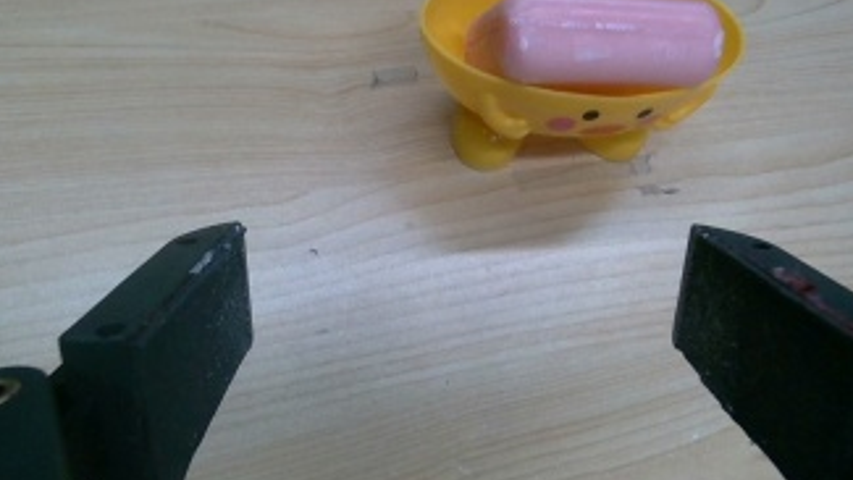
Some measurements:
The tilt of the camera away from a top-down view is 29 degrees.
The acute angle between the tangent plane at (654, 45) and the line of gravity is 55 degrees.
